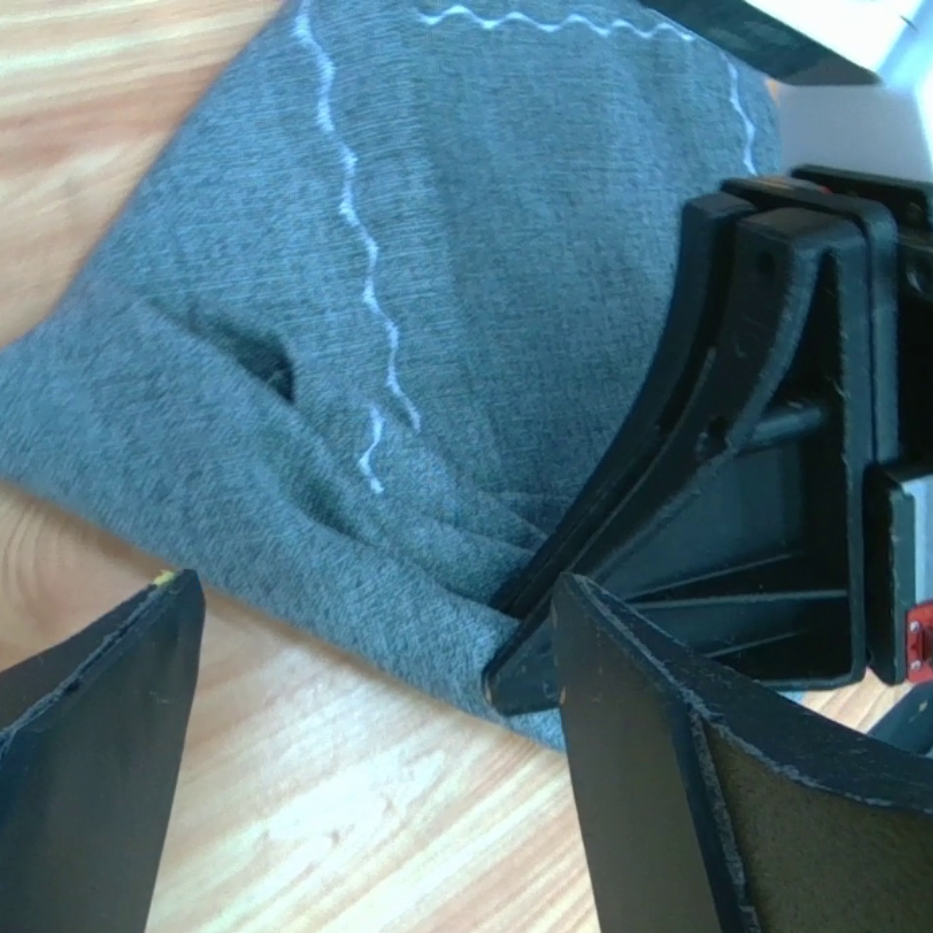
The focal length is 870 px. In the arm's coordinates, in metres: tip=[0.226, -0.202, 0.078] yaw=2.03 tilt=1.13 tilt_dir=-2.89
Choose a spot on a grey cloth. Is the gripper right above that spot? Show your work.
Grey cloth: pixel (317, 387)
Going straight down, the gripper lands at: (273, 621)
Offset right in the image ≈ 0.009 m
Offset up in the image ≈ 0.058 m
Image right, in the arm's axes = (cos(yaw), sin(yaw)) = (cos(2.03), sin(2.03)) = (-0.443, 0.896)
Image up, in the arm's axes = (-sin(yaw), cos(yaw)) = (-0.896, -0.443)
Move = offset right × image right + offset up × image up = 0.009 × (-0.443, 0.896) + 0.058 × (-0.896, -0.443) = (-0.056, -0.018) m
New position = tip + move = (0.226, -0.202) + (-0.056, -0.018) = (0.170, -0.220) m
Distance to move = √((-0.056)² + (-0.018)²) = 0.059 m
Lined up (within 0.02 m)? 0.059 ≥ 0.02, so no
